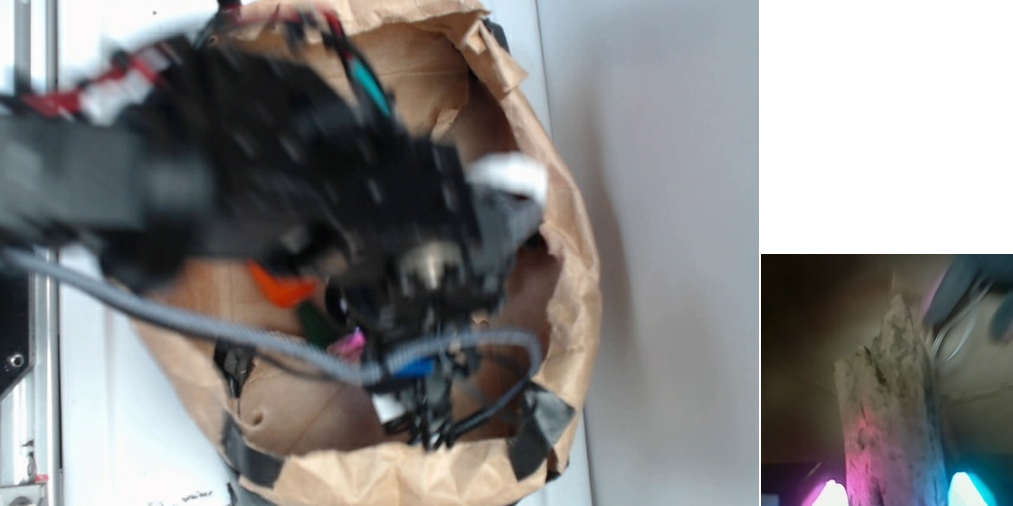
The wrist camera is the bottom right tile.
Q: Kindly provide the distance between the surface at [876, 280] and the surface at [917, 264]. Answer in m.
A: ~0.02 m.
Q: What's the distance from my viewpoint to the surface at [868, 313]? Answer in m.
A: ~0.13 m.
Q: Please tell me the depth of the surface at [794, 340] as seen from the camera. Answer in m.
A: ~0.14 m.
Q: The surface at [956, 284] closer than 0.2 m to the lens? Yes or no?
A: Yes.
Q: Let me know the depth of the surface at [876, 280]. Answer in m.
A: ~0.13 m.
